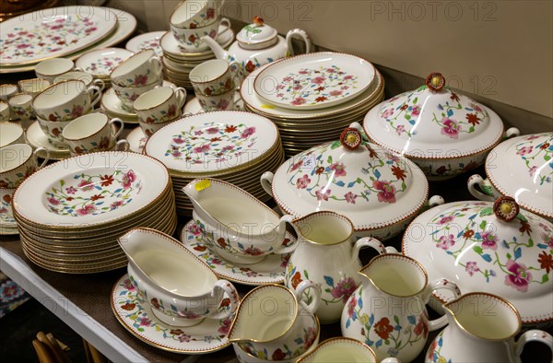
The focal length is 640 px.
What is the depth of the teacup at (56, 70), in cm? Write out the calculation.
Edge pixels: (37, 78), (68, 58)
Real size: about 10.8 cm
Apparent size = sqrt((68 - 37)^2 + (78 - 58)^2) = 37 px
Depth = focal length * real size / apparent size = 640 * 10.8 / 37 = 186.8 cm
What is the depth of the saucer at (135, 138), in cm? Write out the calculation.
Edge pixels: (138, 126), (138, 153)
Real size: about 6.8 cm
Apparent size = 153 - 126 = 27 px
Depth = focal length * real size / apparent size = 640 * 6.8 / 27 = 161.2 cm
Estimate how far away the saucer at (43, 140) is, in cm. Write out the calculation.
Edge pixels: (29, 125), (66, 158)
Real size: about 12.8 cm
Apparent size = sqrt((66 - 29)^2 + (158 - 125)^2) = 50 px
Depth = focal length * real size / apparent size = 640 * 12.8 / 50 = 163.8 cm
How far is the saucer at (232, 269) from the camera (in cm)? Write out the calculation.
Edge pixels: (179, 239), (284, 277)
Real size: about 21.1 cm
Apparent size = sqrt((284 - 179)^2 + (277 - 239)^2) = 112 px
Depth = focal length * real size / apparent size = 640 * 21.1 / 112 = 120.6 cm
